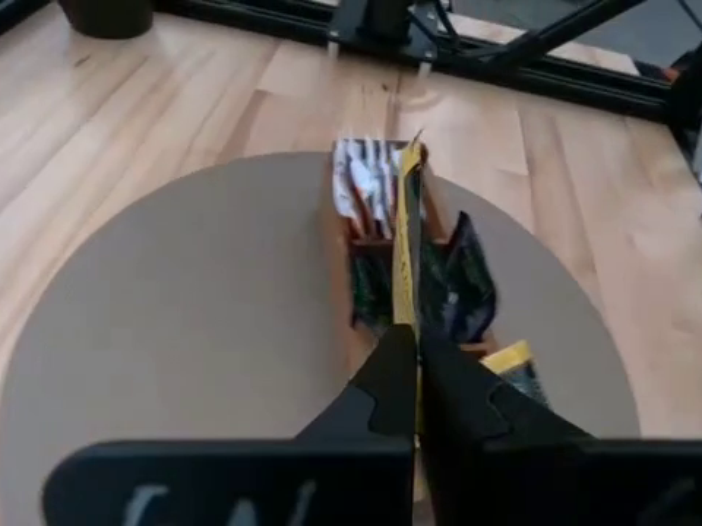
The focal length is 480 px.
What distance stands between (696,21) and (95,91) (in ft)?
12.97

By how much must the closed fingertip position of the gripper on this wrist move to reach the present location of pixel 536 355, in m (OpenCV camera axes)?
(0.110, 0.043, 0.205)

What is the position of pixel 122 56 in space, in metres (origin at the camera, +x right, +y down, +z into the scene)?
(-0.226, -0.205, 0.476)

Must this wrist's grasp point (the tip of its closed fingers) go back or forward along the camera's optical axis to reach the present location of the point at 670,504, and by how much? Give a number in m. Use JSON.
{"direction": "back", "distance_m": 0.076}

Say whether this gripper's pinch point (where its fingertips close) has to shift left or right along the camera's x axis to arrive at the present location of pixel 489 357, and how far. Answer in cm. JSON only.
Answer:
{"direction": "right", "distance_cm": 5.6}

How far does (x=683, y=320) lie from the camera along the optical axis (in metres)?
0.36

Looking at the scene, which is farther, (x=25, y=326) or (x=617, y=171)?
(x=617, y=171)

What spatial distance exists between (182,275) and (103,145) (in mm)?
153

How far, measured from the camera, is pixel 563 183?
447mm

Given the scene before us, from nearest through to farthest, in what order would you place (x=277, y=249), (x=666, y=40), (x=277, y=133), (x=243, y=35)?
(x=277, y=249) → (x=277, y=133) → (x=243, y=35) → (x=666, y=40)

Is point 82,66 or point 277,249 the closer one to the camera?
point 277,249

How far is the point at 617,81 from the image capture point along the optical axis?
56.8 cm

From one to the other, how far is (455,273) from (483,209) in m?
0.16

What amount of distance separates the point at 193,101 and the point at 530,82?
1.231 ft

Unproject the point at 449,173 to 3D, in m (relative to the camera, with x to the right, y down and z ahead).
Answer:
(0.091, -0.082, 0.431)

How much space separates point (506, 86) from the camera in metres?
0.55

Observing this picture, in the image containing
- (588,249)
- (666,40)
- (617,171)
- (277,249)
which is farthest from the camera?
(666,40)

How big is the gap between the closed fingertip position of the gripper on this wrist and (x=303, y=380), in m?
0.18

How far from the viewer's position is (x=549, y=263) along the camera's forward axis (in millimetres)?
374

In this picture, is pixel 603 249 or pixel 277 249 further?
pixel 603 249

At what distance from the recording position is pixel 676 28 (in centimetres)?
291.2

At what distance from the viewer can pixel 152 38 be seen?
0.50 metres

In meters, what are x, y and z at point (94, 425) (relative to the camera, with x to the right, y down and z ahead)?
(-0.132, 0.084, 0.247)

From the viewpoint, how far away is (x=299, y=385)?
27.8 centimetres

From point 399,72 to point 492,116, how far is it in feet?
0.39

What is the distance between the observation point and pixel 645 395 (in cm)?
30.7

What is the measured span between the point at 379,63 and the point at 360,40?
34 mm
